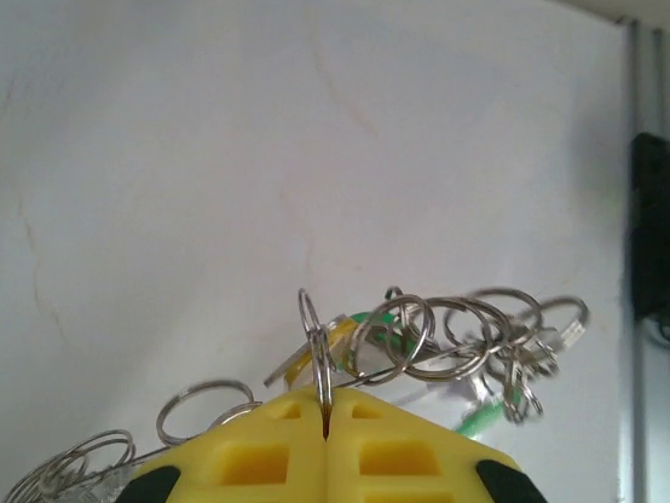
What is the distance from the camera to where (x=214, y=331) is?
11.30 inches

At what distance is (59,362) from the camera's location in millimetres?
261

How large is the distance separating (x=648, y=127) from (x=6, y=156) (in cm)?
56.0

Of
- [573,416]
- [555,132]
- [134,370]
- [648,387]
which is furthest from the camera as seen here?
[555,132]

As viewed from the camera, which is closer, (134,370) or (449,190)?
(134,370)

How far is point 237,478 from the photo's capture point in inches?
2.81

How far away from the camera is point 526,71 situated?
1.559 feet

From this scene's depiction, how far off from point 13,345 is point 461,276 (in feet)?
0.931

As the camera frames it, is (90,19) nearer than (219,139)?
No

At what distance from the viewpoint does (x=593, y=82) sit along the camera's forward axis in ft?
1.601

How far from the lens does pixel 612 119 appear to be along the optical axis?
1.527ft

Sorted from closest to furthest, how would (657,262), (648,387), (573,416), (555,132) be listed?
(573,416), (648,387), (657,262), (555,132)

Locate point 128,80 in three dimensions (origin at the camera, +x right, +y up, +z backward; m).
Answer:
(-0.164, 0.136, -0.367)

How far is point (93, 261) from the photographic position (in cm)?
29.2

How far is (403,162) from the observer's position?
383 millimetres

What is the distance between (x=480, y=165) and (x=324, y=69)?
0.160 meters

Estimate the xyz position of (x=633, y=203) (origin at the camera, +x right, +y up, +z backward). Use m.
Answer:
(0.257, 0.041, -0.413)

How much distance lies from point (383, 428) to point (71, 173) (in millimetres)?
318

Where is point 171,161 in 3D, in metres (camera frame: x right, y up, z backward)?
(-0.119, 0.065, -0.339)

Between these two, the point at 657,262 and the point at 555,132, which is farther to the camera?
the point at 555,132

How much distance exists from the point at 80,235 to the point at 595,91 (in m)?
0.490

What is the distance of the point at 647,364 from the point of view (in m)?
0.341

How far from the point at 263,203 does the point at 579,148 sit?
0.298 metres
